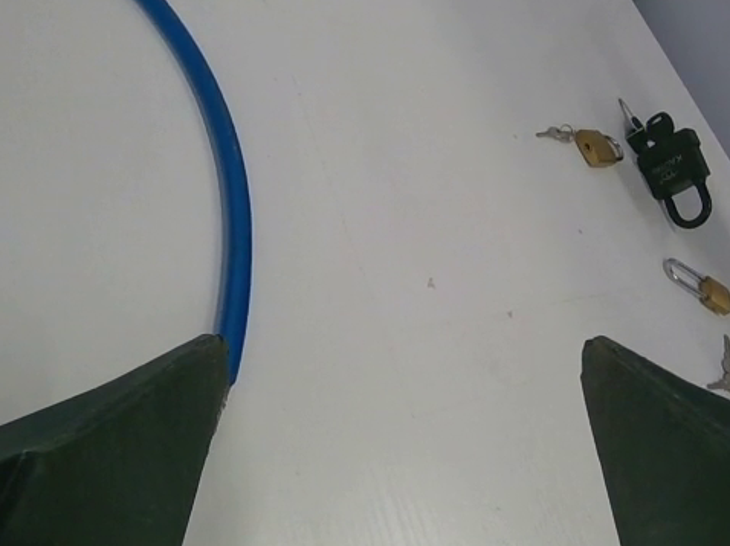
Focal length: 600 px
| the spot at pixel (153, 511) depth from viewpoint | 113 millimeters. |
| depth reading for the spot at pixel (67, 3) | 332 millimeters. |
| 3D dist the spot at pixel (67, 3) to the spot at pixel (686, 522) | 371 millimeters. |
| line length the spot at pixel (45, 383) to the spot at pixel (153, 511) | 155 millimeters. |
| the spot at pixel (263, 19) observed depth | 403 millimeters. |
